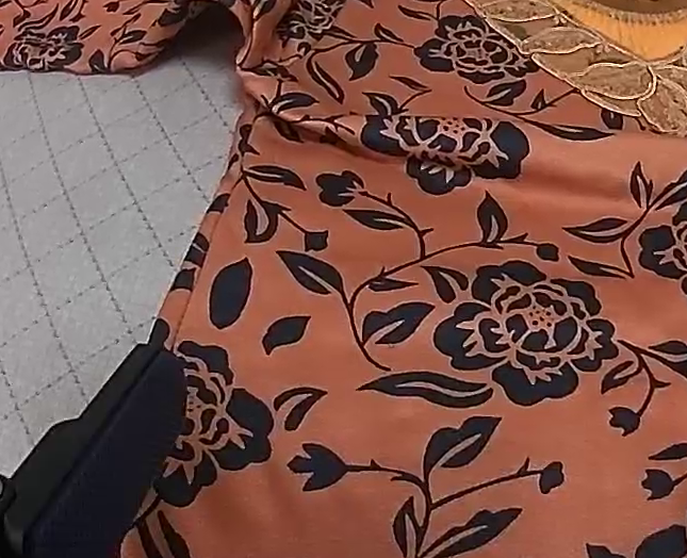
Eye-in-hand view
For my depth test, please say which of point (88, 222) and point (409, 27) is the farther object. point (409, 27)
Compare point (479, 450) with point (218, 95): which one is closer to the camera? point (479, 450)
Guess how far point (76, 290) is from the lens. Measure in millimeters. ~309 mm
